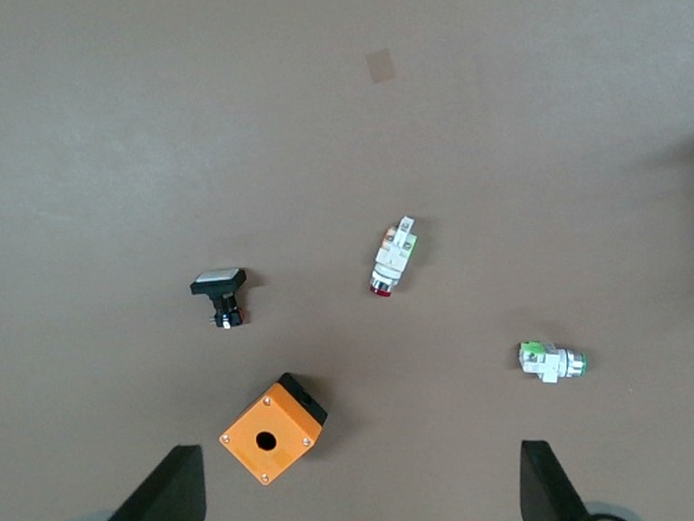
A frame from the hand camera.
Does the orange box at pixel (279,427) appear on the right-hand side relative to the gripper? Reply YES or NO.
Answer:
NO.
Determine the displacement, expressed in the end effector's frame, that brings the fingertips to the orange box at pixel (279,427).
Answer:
Left: 11.4 cm, down: 15.1 cm, forward: 37.4 cm.
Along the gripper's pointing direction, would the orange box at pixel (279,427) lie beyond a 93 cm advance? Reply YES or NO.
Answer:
NO.
